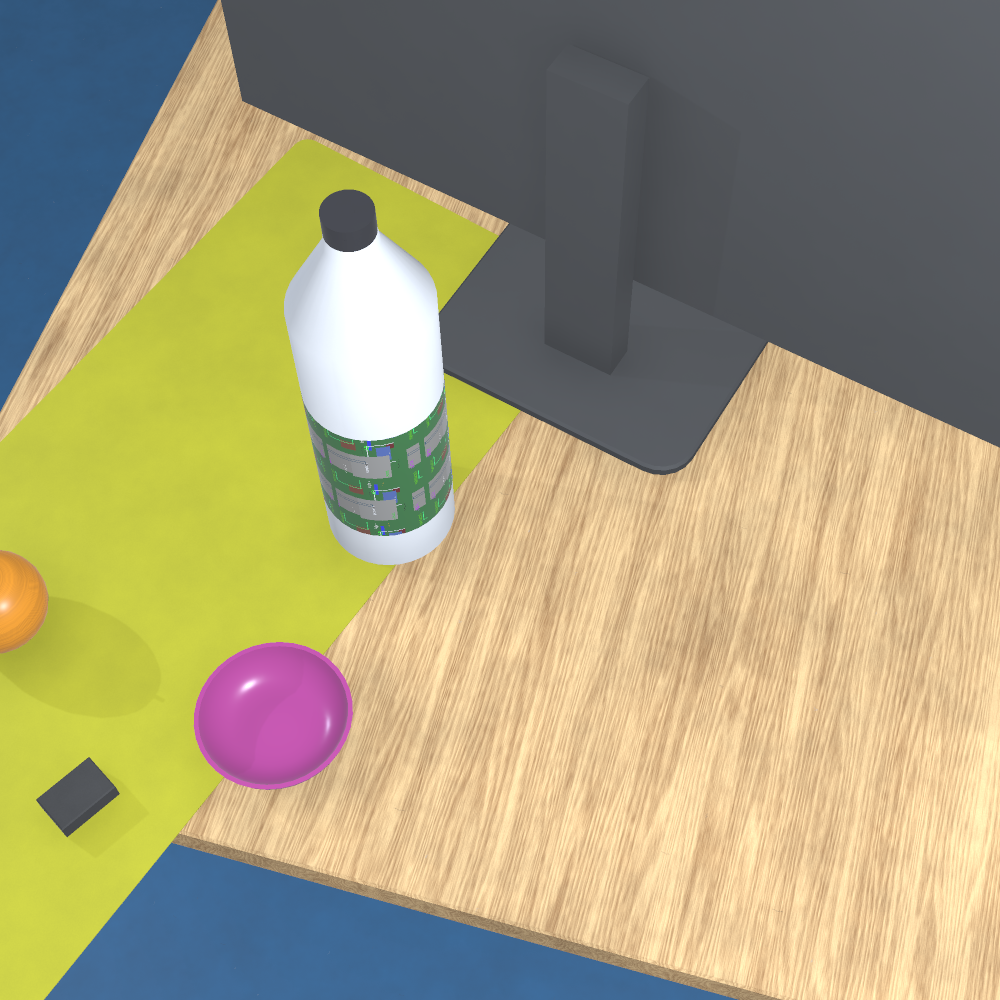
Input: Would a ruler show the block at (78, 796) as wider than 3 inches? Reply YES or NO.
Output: NO
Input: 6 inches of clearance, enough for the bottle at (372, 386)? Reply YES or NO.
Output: YES
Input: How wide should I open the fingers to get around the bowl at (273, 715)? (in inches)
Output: 3.9 inches
